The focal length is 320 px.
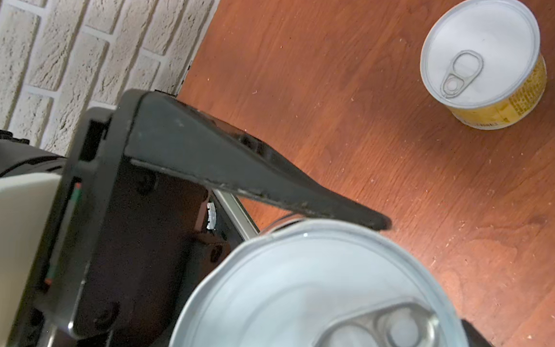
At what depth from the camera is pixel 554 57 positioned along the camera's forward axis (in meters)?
0.216

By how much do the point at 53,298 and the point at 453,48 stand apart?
0.249 metres

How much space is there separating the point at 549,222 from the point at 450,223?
6.9 cm

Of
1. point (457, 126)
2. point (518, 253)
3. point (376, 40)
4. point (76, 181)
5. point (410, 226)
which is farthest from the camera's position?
point (376, 40)

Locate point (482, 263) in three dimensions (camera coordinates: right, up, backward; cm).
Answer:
(16.1, -6.6, -24.1)

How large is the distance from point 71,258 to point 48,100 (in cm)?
61.2

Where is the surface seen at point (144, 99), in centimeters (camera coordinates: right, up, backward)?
(-3.9, 2.1, -10.2)

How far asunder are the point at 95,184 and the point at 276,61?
370 millimetres

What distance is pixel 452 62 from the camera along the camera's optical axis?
21.4cm

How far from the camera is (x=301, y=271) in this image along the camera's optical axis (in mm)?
83

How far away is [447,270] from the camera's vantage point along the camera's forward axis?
259mm

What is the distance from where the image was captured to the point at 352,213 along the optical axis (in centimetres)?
9.1

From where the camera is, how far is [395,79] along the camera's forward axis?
310mm

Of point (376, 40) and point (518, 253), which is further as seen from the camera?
point (376, 40)

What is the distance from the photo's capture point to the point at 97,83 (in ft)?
2.052

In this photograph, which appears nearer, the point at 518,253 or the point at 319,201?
the point at 319,201

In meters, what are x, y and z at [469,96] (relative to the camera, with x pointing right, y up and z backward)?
(0.131, 0.049, -0.204)

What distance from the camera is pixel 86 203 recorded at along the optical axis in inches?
4.18

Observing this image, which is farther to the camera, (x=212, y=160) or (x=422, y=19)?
(x=422, y=19)

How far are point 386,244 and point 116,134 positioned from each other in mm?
84

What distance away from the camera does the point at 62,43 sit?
0.562 metres

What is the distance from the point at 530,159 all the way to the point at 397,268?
0.219m

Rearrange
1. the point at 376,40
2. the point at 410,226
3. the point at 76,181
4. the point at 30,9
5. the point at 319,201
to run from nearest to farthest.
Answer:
the point at 319,201 → the point at 76,181 → the point at 410,226 → the point at 376,40 → the point at 30,9
